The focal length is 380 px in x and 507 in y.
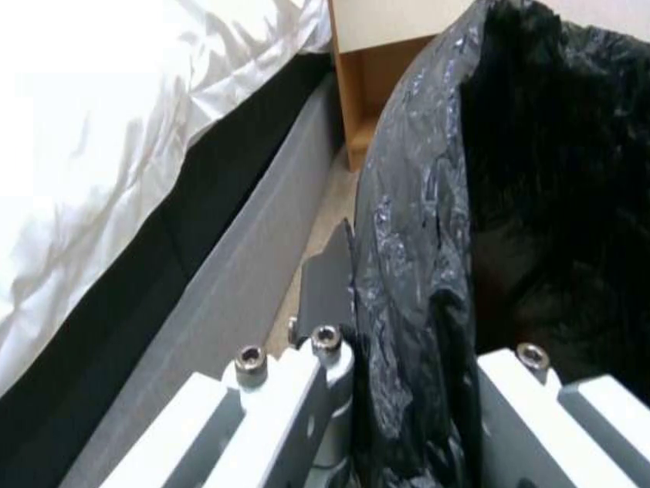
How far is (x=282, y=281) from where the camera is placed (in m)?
0.825

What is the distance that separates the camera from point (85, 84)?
0.361 metres

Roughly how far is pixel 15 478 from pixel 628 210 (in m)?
0.498

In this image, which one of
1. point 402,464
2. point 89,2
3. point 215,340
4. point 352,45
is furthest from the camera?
point 352,45

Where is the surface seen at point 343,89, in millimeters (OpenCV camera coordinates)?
(56, -344, 1116)

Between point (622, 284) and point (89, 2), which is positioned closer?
point (622, 284)

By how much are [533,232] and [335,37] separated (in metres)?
0.969

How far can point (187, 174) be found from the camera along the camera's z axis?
23.38 inches

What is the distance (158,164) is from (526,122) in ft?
1.330

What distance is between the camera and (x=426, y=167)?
0.109 meters

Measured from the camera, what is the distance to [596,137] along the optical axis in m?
0.166

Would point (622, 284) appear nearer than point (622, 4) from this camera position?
Yes

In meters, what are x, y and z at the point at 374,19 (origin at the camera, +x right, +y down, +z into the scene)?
(0.131, -0.449, 1.004)

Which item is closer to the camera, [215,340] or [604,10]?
[215,340]

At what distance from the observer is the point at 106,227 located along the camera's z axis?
0.380m

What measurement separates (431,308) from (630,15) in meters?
1.451

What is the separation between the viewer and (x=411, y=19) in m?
0.979

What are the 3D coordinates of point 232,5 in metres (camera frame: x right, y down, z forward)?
(-0.150, -0.291, 0.613)

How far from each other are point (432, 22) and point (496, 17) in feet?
3.082

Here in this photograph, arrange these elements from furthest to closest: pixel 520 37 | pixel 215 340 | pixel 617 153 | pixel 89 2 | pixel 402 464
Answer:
pixel 215 340 > pixel 89 2 > pixel 617 153 > pixel 520 37 > pixel 402 464

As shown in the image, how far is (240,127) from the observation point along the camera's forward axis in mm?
749

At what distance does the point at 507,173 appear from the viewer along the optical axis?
17.7 cm
